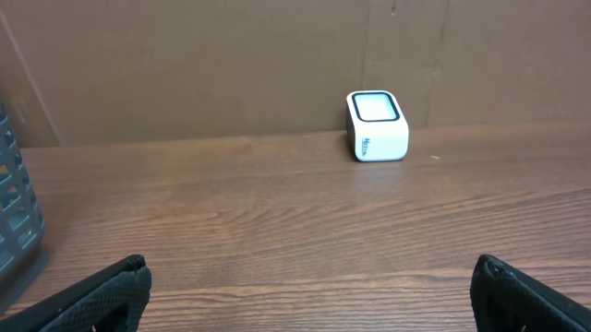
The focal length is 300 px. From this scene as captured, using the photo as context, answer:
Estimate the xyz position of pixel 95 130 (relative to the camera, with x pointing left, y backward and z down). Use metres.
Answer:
(0.431, -0.634, -0.078)

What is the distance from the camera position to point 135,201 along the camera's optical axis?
1.400 ft

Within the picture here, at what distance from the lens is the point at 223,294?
28.9 centimetres

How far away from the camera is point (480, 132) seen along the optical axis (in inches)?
23.79

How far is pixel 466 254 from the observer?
326 millimetres

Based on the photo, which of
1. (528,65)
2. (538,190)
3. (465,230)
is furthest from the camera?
(528,65)

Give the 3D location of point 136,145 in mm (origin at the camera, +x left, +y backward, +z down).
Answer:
(323, -597, -44)

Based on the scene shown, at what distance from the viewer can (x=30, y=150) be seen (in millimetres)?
590

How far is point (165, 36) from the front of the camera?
0.55 meters

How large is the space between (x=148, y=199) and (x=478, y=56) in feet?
2.11

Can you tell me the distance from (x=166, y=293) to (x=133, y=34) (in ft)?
1.56

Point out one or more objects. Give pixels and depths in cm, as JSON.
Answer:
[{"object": "scanner", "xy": [378, 126], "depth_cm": 48.8}, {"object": "brown cardboard wall", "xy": [232, 65], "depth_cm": 57.3}, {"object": "basket", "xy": [14, 203], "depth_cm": 27.5}]

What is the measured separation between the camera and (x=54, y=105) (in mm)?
606

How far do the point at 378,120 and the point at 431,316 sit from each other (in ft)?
1.04

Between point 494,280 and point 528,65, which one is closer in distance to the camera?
point 494,280

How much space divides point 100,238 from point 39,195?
0.591 feet

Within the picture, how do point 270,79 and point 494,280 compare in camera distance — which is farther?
point 270,79

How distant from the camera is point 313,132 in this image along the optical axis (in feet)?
2.09
